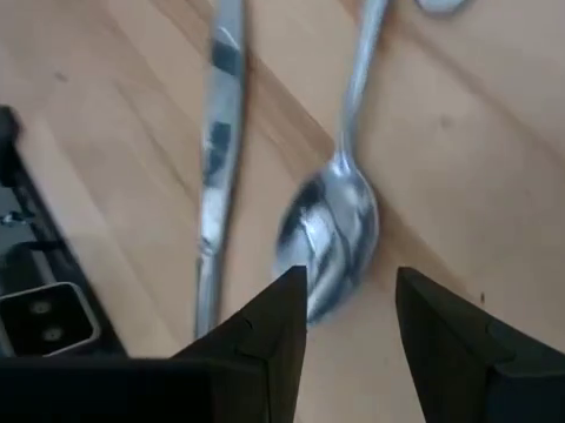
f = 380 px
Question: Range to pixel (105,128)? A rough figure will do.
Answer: Looks like 23 centimeters.

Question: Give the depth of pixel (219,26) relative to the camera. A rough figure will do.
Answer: Pixel (219,26) sits about 17 centimeters away.

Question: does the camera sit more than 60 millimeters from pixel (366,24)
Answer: Yes.

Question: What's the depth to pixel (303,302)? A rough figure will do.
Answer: It's about 8 centimeters away.

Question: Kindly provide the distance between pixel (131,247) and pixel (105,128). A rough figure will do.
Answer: About 7 centimeters apart.

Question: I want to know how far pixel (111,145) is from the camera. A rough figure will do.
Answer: The camera is 23 centimeters from pixel (111,145).

